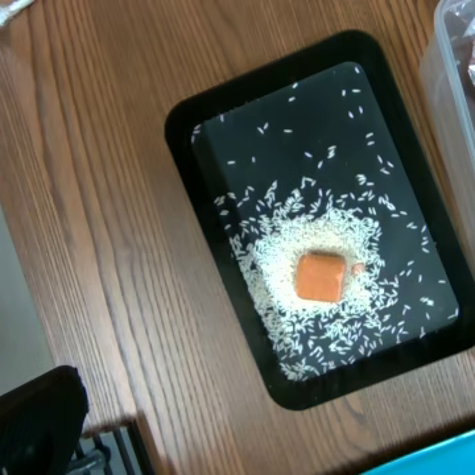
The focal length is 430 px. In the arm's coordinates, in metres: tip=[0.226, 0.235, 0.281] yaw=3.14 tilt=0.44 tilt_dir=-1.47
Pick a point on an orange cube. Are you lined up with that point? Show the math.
Orange cube: at (321, 269)
Spot straight below the gripper: (301, 274)
Error right in the image ≈ 0.016 m
Error up in the image ≈ 0.004 m
Image right, in the arm's axes = (cos(yaw), sin(yaw)) = (cos(3.14), sin(3.14)) = (-1.000, 0.002)
Image up, in the arm's axes = (-sin(yaw), cos(yaw)) = (-0.002, -1.000)
Move = error right * image right + error up * image up = 0.016 * (-1.000, 0.002) + 0.004 * (-0.002, -1.000) = (-0.016, -0.004) m
New position = tip + move = (0.226, 0.235) + (-0.016, -0.004) = (0.210, 0.231) m
Distance to move = sqrt((-0.016)^2 + (-0.004)^2) = 0.016 m
Lined up (within 0.02 m)? 0.016 < 0.02, so yes
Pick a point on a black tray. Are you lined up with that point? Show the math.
Black tray: at (350, 46)
Spot straight below the gripper: (301, 274)
Error right in the image ≈ 0.039 m
Error up in the image ≈ 0.194 m
Image right, in the arm's axes = (cos(yaw), sin(yaw)) = (cos(3.14), sin(3.14)) = (-1.000, 0.002)
Image up, in the arm's axes = (-sin(yaw), cos(yaw)) = (-0.002, -1.000)
Move = error right * image right + error up * image up = 0.039 * (-1.000, 0.002) + 0.194 * (-0.002, -1.000) = (-0.039, -0.194) m
New position = tip + move = (0.226, 0.235) + (-0.039, -0.194) = (0.187, 0.041) m
Distance to move = sqrt((-0.039)^2 + (-0.194)^2) = 0.198 m
Lined up (within 0.02 m)? 0.198 >= 0.02, so no
